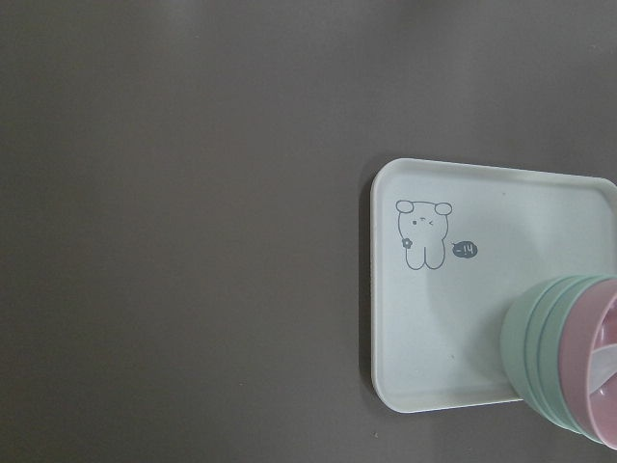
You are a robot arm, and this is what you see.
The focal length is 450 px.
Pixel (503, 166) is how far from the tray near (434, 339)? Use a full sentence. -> The segment joining the tray near (434, 339) and pixel (503, 166) has a length of 18.6 cm.
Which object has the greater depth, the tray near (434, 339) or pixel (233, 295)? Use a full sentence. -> Of the tray near (434, 339) and pixel (233, 295), the one sitting further away is the tray near (434, 339).
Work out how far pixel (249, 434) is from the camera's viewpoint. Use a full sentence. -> The camera depth at pixel (249, 434) is 34.8 cm.
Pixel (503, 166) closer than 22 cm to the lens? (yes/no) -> No
